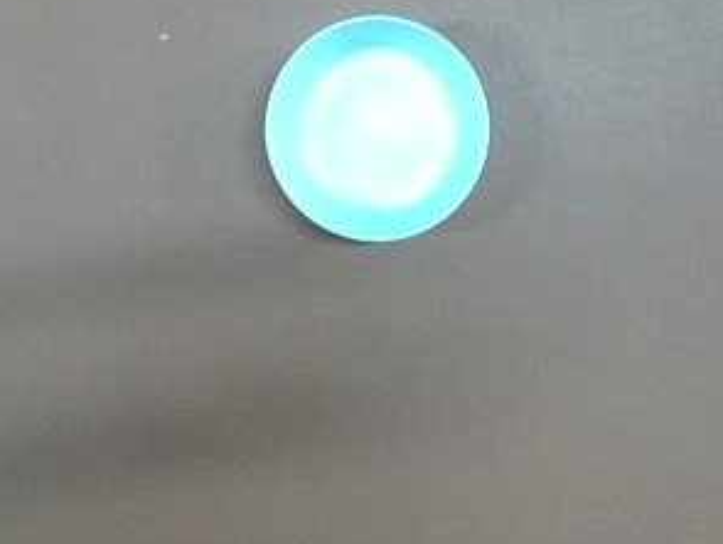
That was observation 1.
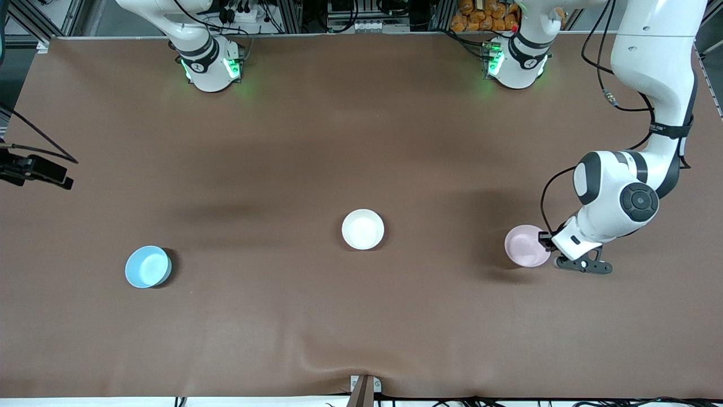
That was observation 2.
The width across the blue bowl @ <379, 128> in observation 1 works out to 12.5 centimeters.
